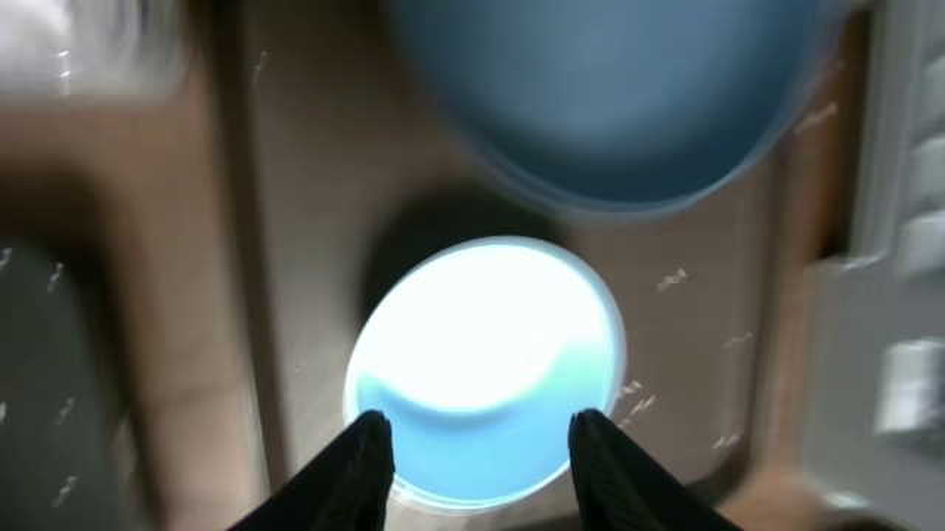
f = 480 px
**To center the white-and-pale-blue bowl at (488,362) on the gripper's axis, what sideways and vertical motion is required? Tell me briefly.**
Move 1 centimetre right and 9 centimetres down.

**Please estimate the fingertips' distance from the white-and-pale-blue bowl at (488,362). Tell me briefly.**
Around 16 centimetres to the white-and-pale-blue bowl at (488,362).

